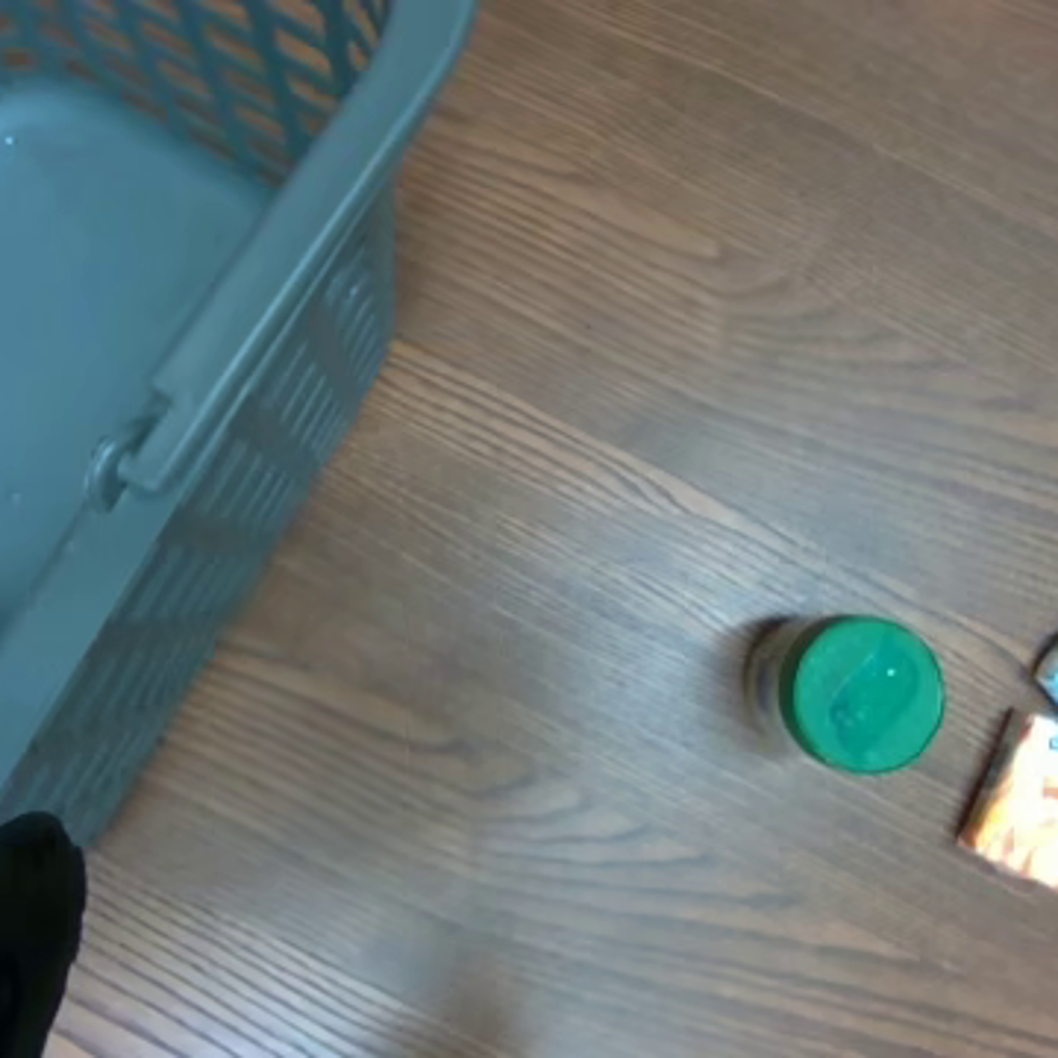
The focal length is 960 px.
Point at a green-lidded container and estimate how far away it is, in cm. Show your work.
Position in the image: (841, 671)
Endpoints: (844, 618), (844, 771)
Size in the image = 771 − 618 = 153 px
Real size ≈ 6.3 cm
Depth = focal length × real size / size in the image = 960 × 6.3 / 153 = 39.5 cm
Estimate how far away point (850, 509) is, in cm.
49.0
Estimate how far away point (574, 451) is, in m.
0.482
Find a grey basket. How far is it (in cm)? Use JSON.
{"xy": [24, 236], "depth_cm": 46.8}
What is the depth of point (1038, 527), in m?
0.497
